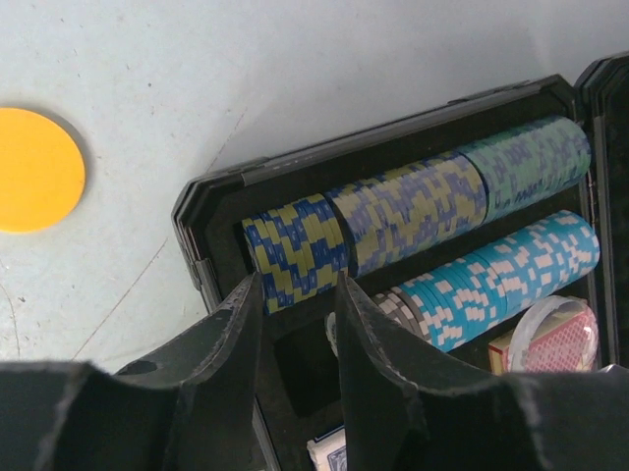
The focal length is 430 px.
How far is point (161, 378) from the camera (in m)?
0.065
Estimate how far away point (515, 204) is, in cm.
19.7
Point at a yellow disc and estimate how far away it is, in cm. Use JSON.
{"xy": [11, 156], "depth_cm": 16.9}
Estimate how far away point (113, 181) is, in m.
0.187
